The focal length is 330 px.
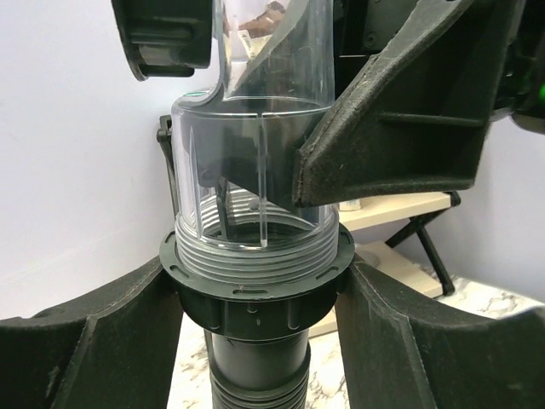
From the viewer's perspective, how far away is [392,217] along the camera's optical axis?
602mm

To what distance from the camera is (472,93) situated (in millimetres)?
119

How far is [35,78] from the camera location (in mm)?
537

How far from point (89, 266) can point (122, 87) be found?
1.136 feet

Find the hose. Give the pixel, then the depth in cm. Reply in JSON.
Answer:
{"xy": [255, 379], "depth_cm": 11.9}

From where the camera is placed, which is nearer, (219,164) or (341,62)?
(219,164)

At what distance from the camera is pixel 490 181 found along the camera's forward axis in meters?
0.69

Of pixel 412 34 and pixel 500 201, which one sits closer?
pixel 412 34

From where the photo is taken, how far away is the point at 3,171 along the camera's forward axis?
0.53 metres

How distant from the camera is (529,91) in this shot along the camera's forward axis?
18.3 centimetres

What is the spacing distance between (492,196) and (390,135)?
2.396 feet

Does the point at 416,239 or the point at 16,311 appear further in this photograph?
the point at 416,239

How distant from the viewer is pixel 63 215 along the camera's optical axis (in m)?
0.59

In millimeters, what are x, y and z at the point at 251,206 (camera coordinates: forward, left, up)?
(93, 6, 1)

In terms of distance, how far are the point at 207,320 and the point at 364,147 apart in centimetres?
7.1

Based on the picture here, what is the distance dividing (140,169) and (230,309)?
0.64 m

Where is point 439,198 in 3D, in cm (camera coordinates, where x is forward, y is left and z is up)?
(61.7, -30.7, 1.9)

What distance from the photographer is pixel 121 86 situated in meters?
0.62
